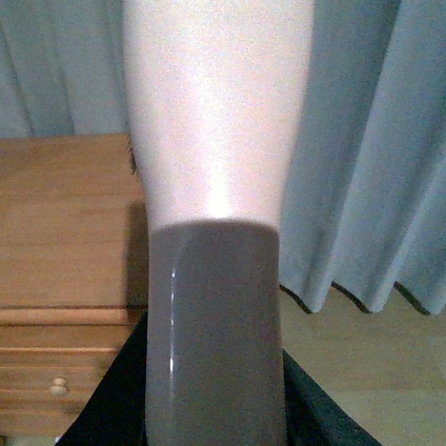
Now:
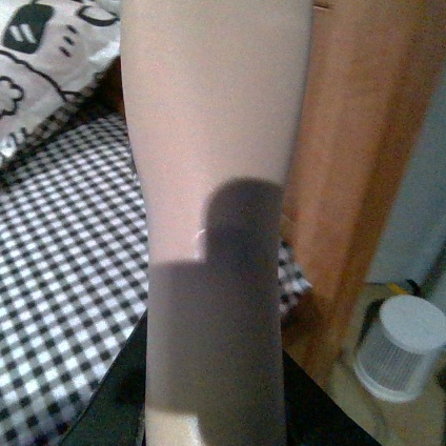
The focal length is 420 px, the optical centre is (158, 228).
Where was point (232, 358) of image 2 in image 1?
on the gripper
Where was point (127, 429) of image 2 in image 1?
on the gripper
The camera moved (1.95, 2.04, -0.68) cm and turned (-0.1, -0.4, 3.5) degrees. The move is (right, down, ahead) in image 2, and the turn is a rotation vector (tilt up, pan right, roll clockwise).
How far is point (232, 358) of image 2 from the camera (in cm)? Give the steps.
In image 1: it moves with the camera, so can't triangulate
Estimated depth ≈ 6.6 cm
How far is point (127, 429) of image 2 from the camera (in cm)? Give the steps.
In image 1: it moves with the camera, so can't triangulate
Estimated depth ≈ 6.4 cm
